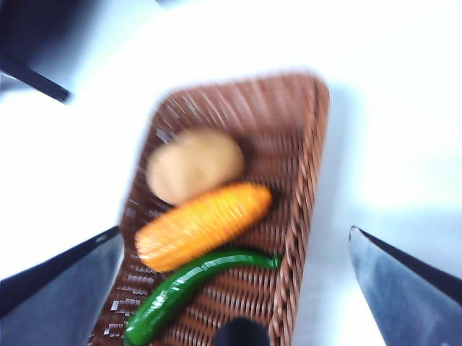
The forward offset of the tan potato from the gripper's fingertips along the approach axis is 155 mm.
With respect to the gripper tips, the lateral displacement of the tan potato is 36 mm to the left.
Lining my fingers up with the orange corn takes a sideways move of 28 mm to the left.
